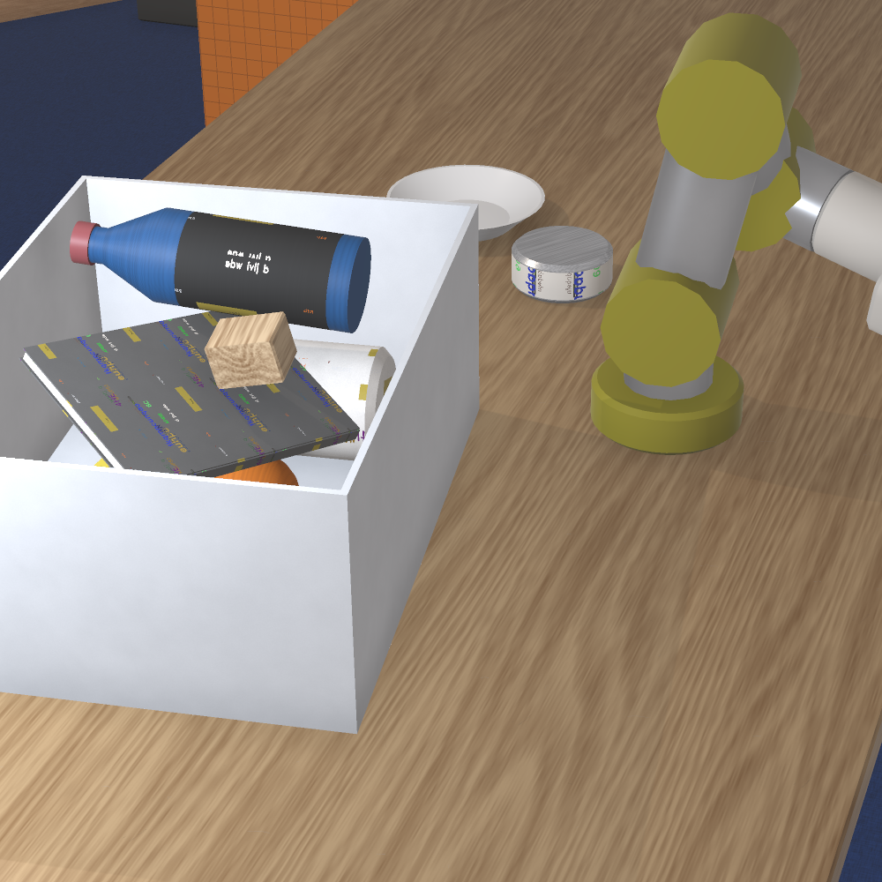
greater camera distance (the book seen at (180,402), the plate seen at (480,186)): The plate.
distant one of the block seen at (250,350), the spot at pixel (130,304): The spot at pixel (130,304).
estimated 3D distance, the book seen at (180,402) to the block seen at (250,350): 0.06 m.
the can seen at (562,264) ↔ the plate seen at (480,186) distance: 0.22 m.
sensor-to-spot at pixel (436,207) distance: 1.54 m.
